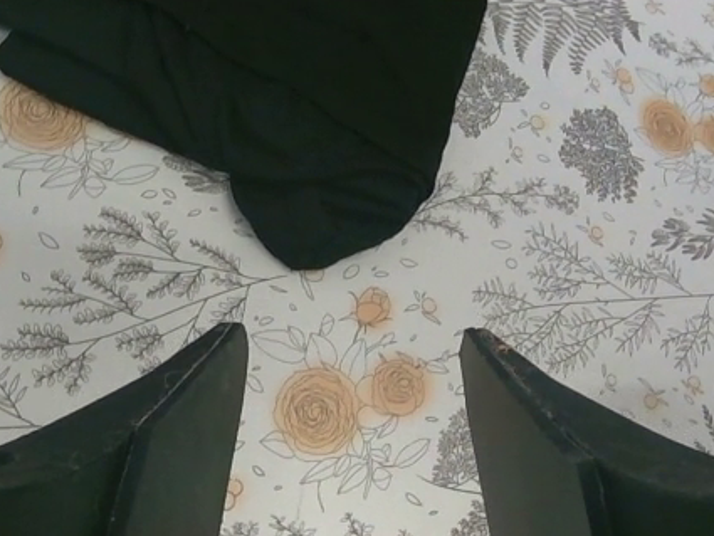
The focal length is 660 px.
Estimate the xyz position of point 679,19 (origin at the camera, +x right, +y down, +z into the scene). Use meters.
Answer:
(0.222, -0.171, 0.447)

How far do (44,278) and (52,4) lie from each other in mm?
123

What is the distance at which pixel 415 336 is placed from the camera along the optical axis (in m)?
0.321

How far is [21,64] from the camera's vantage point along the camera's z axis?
0.939ft

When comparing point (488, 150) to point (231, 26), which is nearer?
point (231, 26)

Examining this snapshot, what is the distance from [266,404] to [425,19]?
8.51 inches

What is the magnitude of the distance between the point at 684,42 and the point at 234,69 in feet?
1.036

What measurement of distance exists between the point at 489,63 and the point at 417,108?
0.262 ft

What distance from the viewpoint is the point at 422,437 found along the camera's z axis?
1.012ft

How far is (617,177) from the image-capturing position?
390 mm

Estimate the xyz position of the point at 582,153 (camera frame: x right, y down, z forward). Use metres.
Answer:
(0.132, -0.067, 0.386)

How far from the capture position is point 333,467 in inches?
11.49

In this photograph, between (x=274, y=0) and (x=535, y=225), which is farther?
(x=535, y=225)

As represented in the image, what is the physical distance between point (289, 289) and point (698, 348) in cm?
23.9

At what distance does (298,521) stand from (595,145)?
0.270m

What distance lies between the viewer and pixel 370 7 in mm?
341

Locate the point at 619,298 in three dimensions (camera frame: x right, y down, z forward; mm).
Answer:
(146, 17, 366)

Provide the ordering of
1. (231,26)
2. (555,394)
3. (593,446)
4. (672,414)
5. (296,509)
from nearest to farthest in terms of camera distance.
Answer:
(593,446) < (555,394) < (296,509) < (231,26) < (672,414)

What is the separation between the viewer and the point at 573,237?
36.7 centimetres

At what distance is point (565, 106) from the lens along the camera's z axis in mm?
391

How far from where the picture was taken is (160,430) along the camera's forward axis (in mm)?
90

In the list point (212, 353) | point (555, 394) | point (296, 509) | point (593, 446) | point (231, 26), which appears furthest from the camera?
point (231, 26)

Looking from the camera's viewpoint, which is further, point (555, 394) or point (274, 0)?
point (274, 0)
